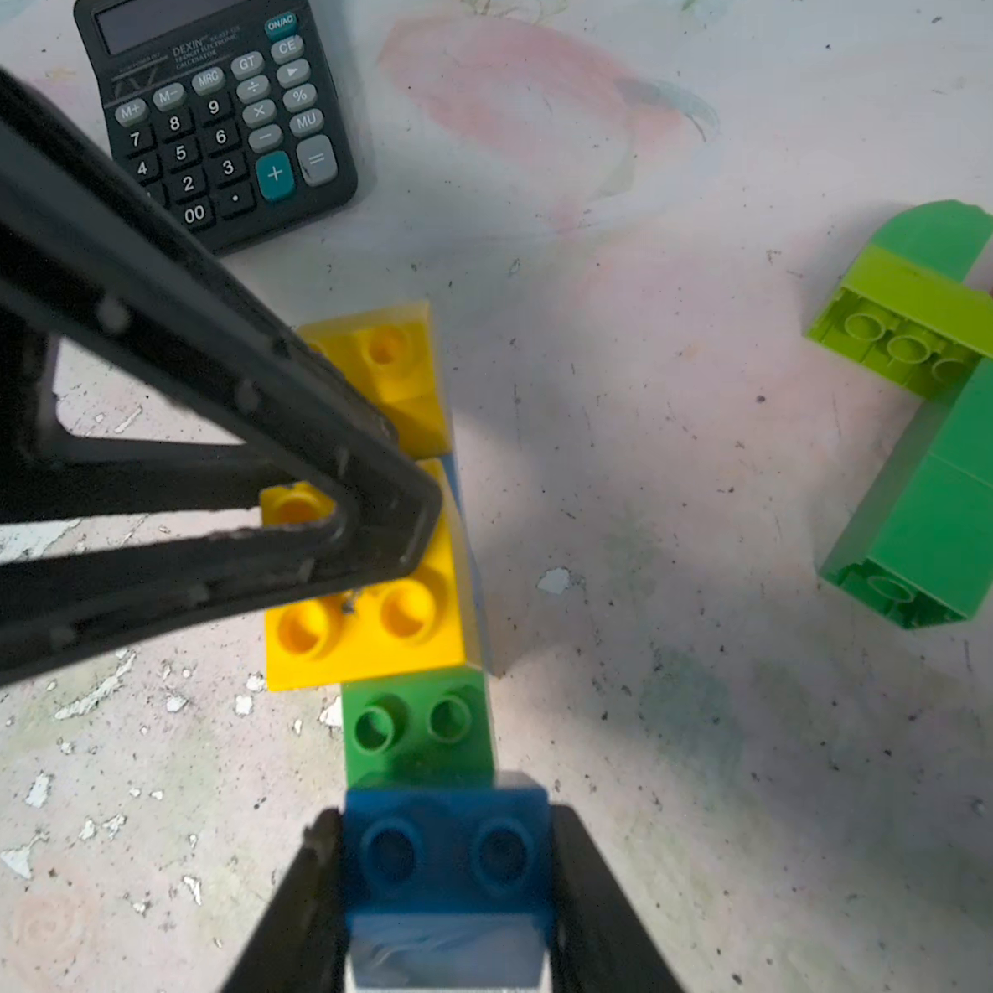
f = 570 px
To line up with the gripper, should the black calculator at pixel (221, 109) travel right or left across the picture?
Right.
As seen in this image, should the gripper go down or up to get clear of the black calculator at pixel (221, 109)?
Down.
